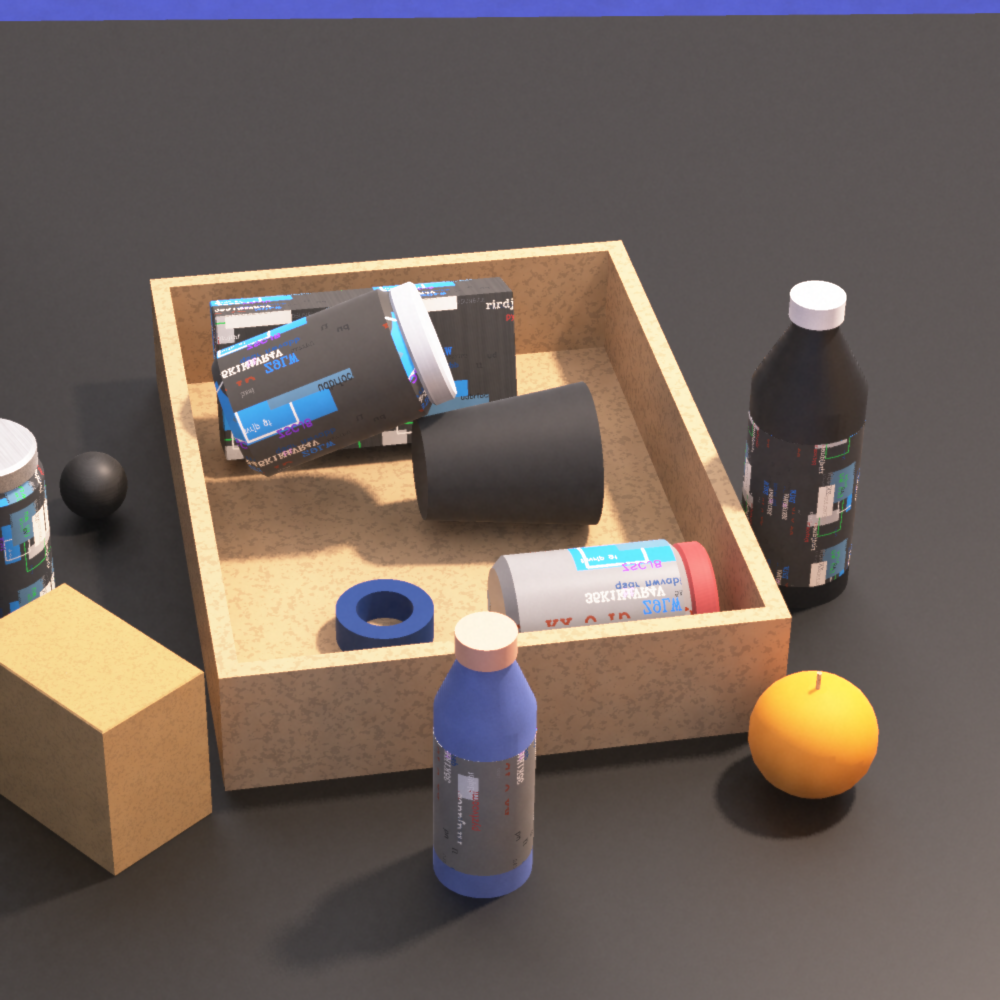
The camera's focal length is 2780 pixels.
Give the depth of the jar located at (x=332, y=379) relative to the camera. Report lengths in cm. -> 157
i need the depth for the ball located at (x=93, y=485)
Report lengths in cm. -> 162
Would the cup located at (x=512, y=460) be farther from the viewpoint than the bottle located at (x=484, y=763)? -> yes
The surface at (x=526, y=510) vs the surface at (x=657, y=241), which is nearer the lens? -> surface at (x=526, y=510)
